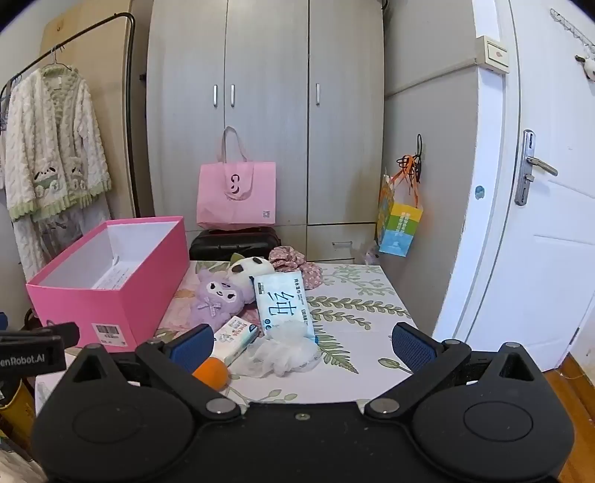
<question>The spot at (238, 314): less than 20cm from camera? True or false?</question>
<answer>false</answer>
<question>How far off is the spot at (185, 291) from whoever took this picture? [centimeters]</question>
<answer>48.1cm</answer>
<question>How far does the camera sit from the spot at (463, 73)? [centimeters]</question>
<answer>52.4cm</answer>
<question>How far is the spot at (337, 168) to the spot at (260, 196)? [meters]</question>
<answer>0.383m</answer>
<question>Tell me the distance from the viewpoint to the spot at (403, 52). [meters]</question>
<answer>0.856m</answer>
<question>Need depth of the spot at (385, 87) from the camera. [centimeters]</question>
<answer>109.7cm</answer>
